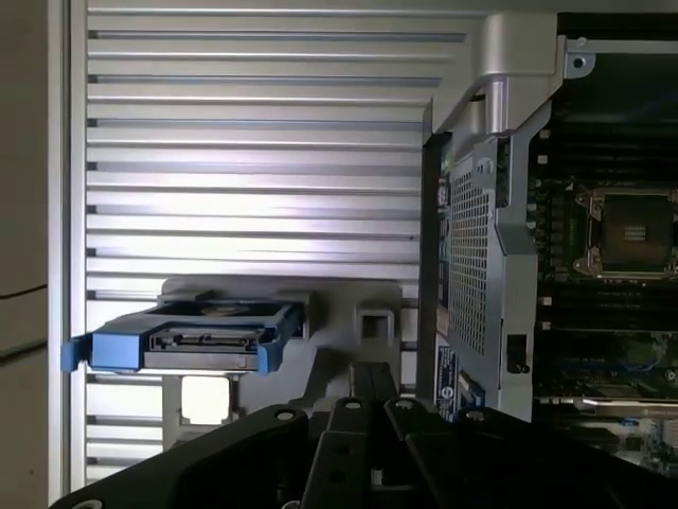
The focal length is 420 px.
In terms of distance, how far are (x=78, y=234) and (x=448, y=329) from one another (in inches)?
13.48

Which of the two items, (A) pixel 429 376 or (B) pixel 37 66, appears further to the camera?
(B) pixel 37 66

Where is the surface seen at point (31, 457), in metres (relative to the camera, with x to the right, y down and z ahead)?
(-0.935, 0.599, 1.254)

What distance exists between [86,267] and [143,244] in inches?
2.36

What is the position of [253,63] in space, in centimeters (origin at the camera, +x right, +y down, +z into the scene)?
(-7.8, -17.8, 37.6)

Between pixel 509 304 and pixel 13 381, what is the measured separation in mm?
1525

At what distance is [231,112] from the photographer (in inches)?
14.93

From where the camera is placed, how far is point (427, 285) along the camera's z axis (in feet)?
1.19

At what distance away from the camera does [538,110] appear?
0.22 meters

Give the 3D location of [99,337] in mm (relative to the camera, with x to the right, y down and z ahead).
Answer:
(-132, 43, 228)

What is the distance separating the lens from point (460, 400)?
0.35 meters

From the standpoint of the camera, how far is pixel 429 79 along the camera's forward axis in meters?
0.37

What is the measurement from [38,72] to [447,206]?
1.39 m

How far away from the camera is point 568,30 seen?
0.20m

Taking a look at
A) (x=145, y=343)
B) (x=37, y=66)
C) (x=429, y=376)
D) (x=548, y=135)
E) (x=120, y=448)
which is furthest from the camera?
(x=37, y=66)

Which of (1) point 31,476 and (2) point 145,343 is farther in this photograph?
(1) point 31,476

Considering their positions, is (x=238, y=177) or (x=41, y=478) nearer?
(x=238, y=177)

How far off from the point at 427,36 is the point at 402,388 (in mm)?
316

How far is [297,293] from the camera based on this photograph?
376 millimetres

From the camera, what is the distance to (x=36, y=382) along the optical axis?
1241 mm

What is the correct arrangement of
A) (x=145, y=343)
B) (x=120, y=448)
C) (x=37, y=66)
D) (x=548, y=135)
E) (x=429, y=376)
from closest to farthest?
(x=145, y=343) → (x=548, y=135) → (x=429, y=376) → (x=120, y=448) → (x=37, y=66)

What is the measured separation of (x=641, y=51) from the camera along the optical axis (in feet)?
0.67

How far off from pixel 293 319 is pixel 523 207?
0.18 m
